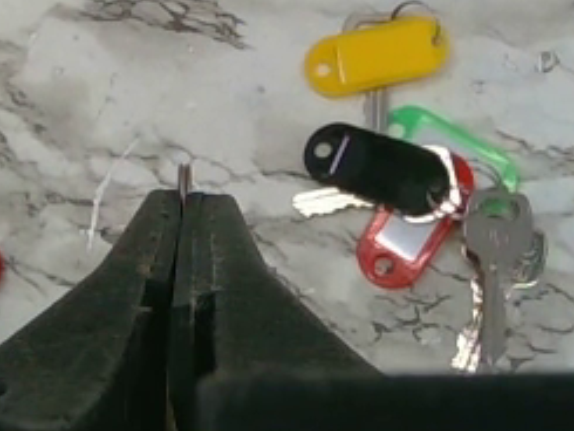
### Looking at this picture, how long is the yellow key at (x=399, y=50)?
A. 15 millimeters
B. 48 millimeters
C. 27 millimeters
B. 48 millimeters

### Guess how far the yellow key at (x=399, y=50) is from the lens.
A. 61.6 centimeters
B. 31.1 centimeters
B. 31.1 centimeters

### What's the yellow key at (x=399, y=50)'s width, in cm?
2.0 centimeters

